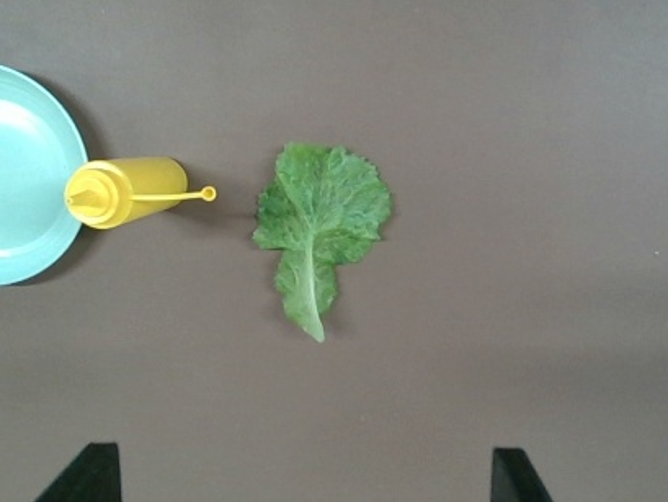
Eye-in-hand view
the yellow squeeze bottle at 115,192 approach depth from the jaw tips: 276 mm.
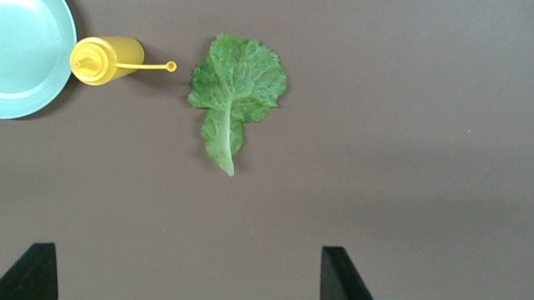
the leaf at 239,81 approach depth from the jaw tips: 410 mm.
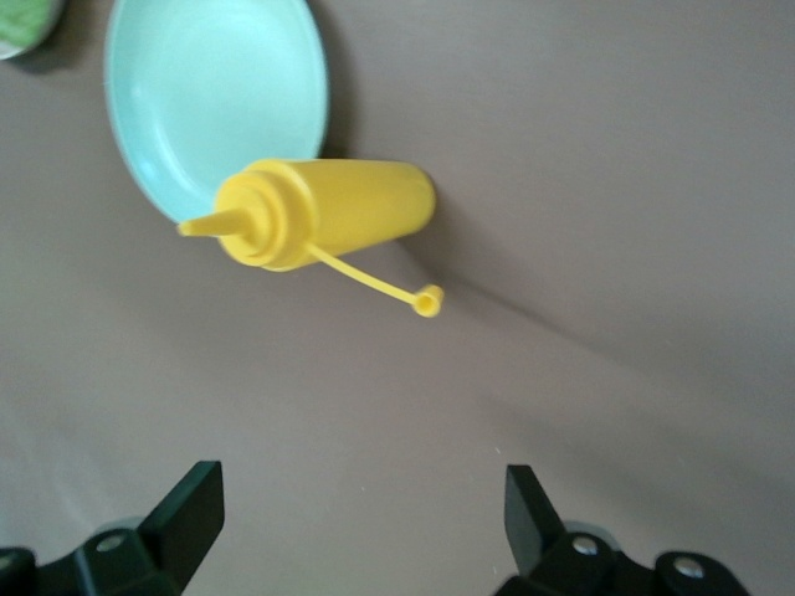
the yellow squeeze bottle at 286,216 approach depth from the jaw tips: 33 mm.
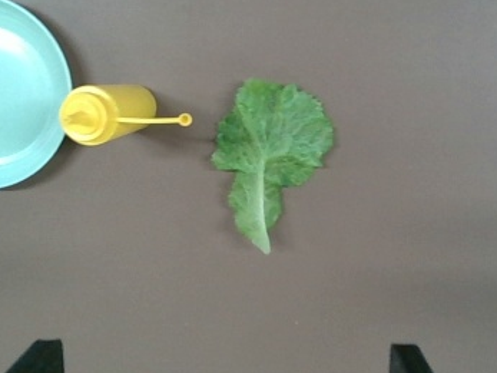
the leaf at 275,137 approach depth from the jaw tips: 409 mm.
